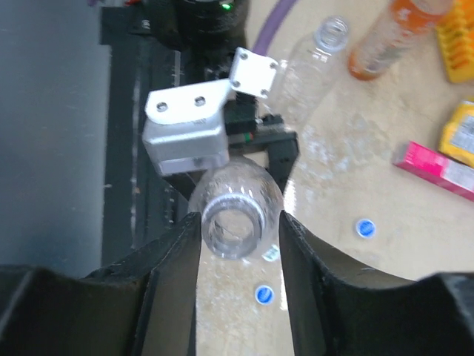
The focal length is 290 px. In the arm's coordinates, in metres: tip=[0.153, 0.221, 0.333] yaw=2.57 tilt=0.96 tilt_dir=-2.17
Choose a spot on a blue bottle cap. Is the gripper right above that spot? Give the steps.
Blue bottle cap: pixel (264, 292)
Spot straight below the gripper: (240, 217)
Offset right in the image ≈ 0.044 m
Offset up in the image ≈ -0.131 m
Image right, in the arm's axes = (cos(yaw), sin(yaw)) = (cos(2.57), sin(2.57)) = (-0.841, 0.541)
Image up, in the arm's axes = (-sin(yaw), cos(yaw)) = (-0.541, -0.841)
Move = offset right × image right + offset up × image up = 0.044 × (-0.841, 0.541) + (-0.131) × (-0.541, -0.841) = (0.034, 0.134) m
New position = tip + move = (0.153, 0.221) + (0.034, 0.134) = (0.187, 0.355) m
Distance to move = √(0.034² + 0.134²) = 0.138 m
Lined up (within 0.02 m)? 0.138 ≥ 0.02, so no
